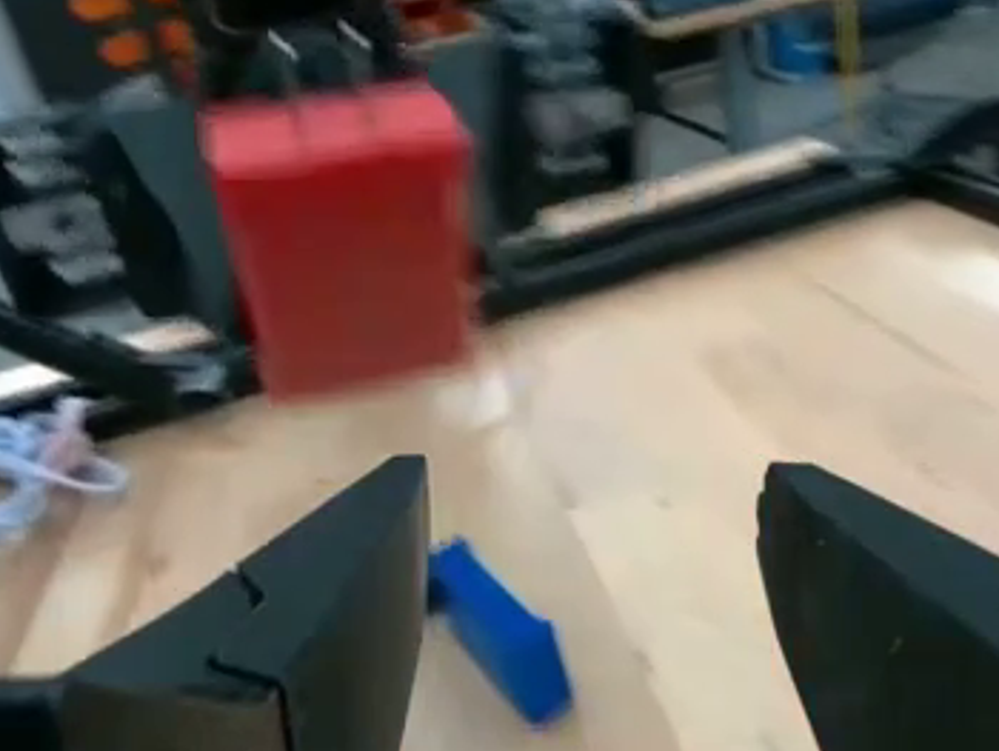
In the left-right direction, the dark blue block at (x=506, y=638) is displaced from the claw by 9 mm left.
In the gripper's forward direction, the gap from the tips to the red block at (x=341, y=167) measures 68 mm.
Projected onto the approach axis, the distance from the fingertips to the dark blue block at (x=506, y=638) comes to 135 mm.
The red block at (x=341, y=167) is positioned to the gripper's left.
